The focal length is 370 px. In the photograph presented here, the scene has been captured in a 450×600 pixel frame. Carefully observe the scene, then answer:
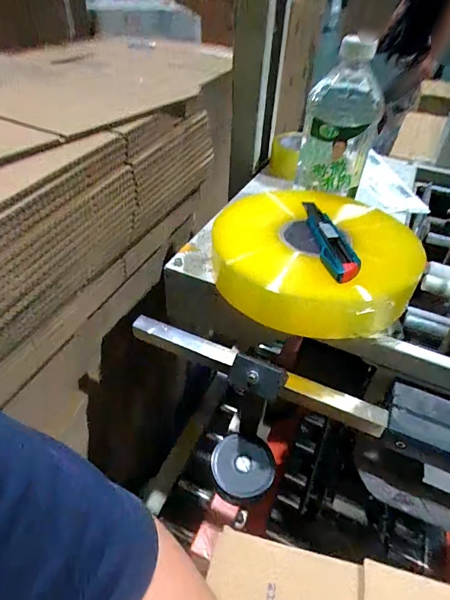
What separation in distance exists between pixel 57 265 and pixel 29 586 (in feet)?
0.824

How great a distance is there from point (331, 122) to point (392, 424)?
35.6cm

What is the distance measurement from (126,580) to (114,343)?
1.618ft

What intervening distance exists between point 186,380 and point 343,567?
474 mm

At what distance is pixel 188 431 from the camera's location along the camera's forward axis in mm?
782

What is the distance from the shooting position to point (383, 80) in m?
2.406

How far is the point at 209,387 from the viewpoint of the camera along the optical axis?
0.783m

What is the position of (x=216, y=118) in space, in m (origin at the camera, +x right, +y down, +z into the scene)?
(-0.014, -0.307, 0.629)

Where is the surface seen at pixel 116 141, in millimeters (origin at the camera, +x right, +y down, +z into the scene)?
(-122, -179, 418)

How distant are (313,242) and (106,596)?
35.7cm

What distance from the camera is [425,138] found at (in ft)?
5.123

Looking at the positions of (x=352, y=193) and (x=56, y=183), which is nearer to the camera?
(x=56, y=183)

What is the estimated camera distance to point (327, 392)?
0.407m

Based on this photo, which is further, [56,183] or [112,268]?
[112,268]

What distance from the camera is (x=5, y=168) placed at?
1.085 ft

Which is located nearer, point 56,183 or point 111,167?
point 56,183

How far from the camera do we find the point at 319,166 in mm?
507

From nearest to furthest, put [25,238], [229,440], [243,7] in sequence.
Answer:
1. [25,238]
2. [229,440]
3. [243,7]

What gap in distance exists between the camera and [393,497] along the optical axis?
14.77 inches

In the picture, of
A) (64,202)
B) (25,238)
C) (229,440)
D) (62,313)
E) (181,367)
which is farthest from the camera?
(181,367)

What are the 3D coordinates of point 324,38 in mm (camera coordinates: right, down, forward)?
(213, -557, 791)

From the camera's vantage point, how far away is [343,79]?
1.494 feet

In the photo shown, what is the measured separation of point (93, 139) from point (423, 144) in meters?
1.593
